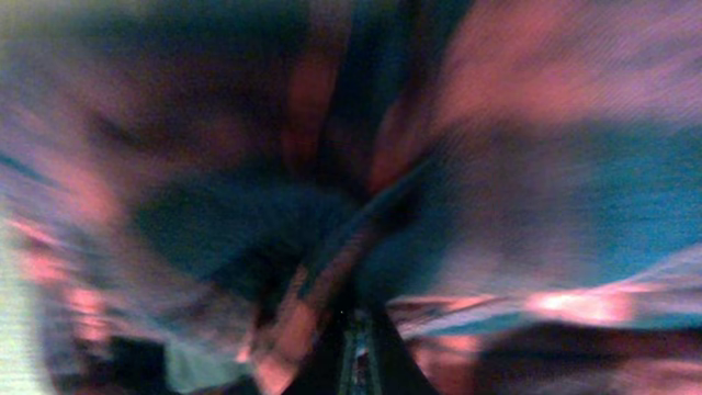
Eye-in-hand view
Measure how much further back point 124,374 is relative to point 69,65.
About 2.1 in
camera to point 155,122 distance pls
About 4.5 in
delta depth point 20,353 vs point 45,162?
About 1.0 in
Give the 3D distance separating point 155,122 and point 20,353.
About 4.6 in
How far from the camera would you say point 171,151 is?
About 4.7 in
